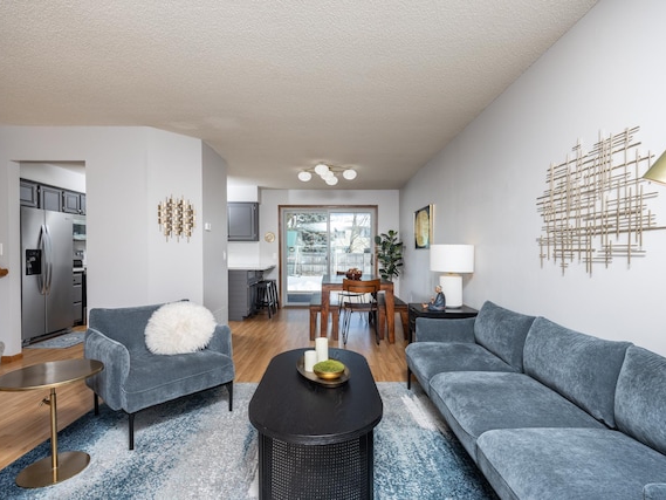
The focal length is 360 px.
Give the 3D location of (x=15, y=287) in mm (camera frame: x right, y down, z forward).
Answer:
(-3489, 412, 3932)

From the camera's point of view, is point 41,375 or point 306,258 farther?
point 306,258

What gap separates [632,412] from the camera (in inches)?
54.6

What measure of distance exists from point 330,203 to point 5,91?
5249 millimetres

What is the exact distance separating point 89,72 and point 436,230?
3951 mm

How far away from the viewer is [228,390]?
105 inches

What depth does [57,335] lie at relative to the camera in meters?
4.98

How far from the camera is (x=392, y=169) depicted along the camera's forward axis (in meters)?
5.61

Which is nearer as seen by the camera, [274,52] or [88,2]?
[88,2]

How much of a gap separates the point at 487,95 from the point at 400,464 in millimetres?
2837

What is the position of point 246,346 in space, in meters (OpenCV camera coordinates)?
(-1.10, 1.21, 4.52)

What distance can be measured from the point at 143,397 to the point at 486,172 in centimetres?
322

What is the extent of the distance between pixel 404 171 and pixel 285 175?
1980 mm

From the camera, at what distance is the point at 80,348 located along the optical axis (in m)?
4.30

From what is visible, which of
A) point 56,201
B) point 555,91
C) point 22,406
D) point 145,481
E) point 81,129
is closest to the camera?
point 145,481

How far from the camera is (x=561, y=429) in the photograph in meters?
1.48

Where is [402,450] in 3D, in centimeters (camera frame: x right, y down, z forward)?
(41, 120, 214)

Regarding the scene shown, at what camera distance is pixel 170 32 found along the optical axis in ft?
6.98

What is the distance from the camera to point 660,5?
155 cm

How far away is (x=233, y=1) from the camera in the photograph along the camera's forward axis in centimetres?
187

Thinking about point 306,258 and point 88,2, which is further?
point 306,258

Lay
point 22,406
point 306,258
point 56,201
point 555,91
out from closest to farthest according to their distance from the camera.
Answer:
point 555,91 < point 22,406 < point 56,201 < point 306,258

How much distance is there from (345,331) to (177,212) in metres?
2.69
